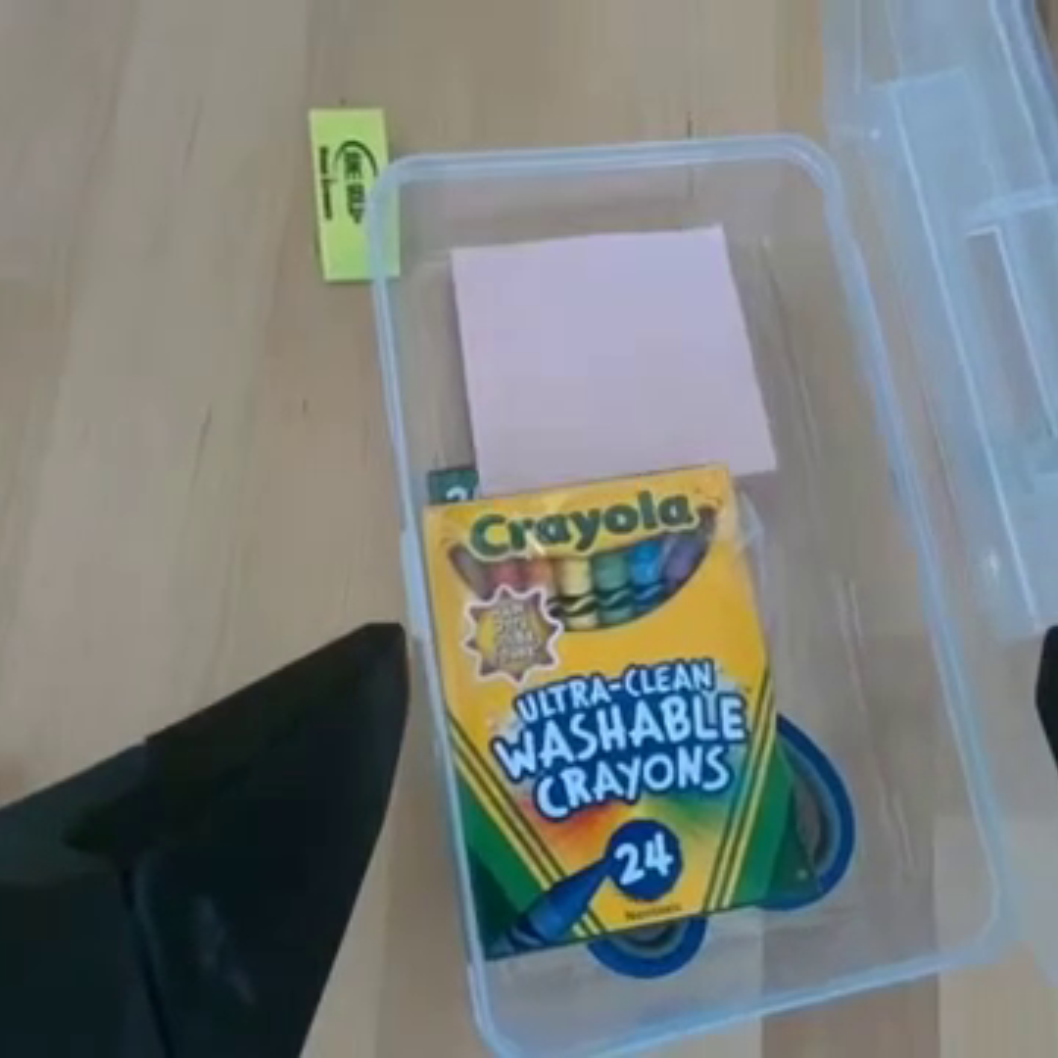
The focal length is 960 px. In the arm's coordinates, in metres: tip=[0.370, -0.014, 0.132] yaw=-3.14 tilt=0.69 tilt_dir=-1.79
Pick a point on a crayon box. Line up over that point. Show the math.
Crayon box: at (592, 709)
Spot straight below the gripper: (586, 753)
Error right in the picture ≈ 0.001 m
Error up in the picture ≈ 0.009 m
Picture right, in the arm's axes = (cos(yaw), sin(yaw)) = (cos(-3.14), sin(-3.14)) = (-1.000, -0.002)
Picture up, in the arm's axes = (-sin(yaw), cos(yaw)) = (0.002, -1.000)
Move = error right · picture right + error up · picture up = 0.001 · (-1.000, -0.002) + 0.009 · (0.002, -1.000) = (-0.001, -0.009) m
New position = tip + move = (0.370, -0.014) + (-0.001, -0.009) = (0.369, -0.023) m
Distance to move = √((-0.001)² + (-0.009)²) = 0.009 m
Lined up before the move (within 0.02 m)? 0.009 < 0.02, so yes
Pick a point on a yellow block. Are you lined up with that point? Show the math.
Yellow block: at (348, 151)
Spot straight below the gripper: (586, 753)
Error right in the picture ≈ -0.067 m
Error up in the picture ≈ 0.167 m
Picture right, in the arm's axes = (cos(yaw), sin(yaw)) = (cos(-3.14), sin(-3.14)) = (-1.000, -0.002)
Picture up, in the arm's axes = (-sin(yaw), cos(yaw)) = (0.002, -1.000)
Move = error right · picture right + error up · picture up = -0.067 · (-1.000, -0.002) + 0.167 · (0.002, -1.000) = (0.067, -0.167) m
New position = tip + move = (0.370, -0.014) + (0.067, -0.167) = (0.437, -0.181) m
Distance to move = √(0.067² + (-0.167)²) = 0.180 m
Lined up (within 0.02 m)? 0.180 ≥ 0.02, so no
